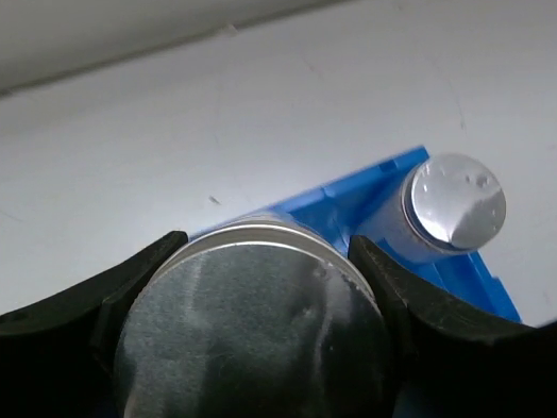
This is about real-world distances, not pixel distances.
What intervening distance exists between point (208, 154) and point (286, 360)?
1.114 feet

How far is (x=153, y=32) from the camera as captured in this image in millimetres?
410

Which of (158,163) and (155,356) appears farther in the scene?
(158,163)

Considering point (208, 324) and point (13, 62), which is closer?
point (208, 324)

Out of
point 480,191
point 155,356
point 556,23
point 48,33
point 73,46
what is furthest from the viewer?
point 556,23

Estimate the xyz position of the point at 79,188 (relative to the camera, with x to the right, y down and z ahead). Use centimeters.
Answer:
(-18.4, -1.9, 38.6)

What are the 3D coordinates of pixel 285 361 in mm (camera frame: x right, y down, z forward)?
(1, 28, 79)

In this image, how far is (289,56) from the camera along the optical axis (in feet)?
1.428

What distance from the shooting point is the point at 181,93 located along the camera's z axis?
417 millimetres

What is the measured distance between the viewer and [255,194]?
1.292 feet

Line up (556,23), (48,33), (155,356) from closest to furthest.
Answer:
(155,356) < (48,33) < (556,23)

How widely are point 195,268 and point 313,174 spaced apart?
0.326m

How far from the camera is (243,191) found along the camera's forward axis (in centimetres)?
39.3

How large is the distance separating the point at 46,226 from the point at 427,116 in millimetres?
383

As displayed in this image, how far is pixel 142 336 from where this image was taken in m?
0.073

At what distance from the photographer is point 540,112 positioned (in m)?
0.435

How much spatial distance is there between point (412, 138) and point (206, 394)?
15.21 inches

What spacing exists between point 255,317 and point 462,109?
1.384 ft

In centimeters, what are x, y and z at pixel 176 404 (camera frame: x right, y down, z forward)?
(-1.9, 3.6, 7.8)

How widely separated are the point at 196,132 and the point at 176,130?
0.019 m

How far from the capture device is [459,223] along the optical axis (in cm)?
23.5

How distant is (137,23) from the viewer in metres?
0.392
